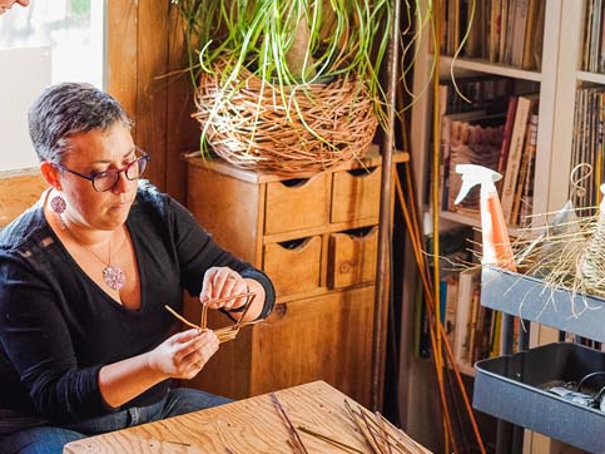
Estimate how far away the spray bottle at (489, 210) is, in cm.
266.0
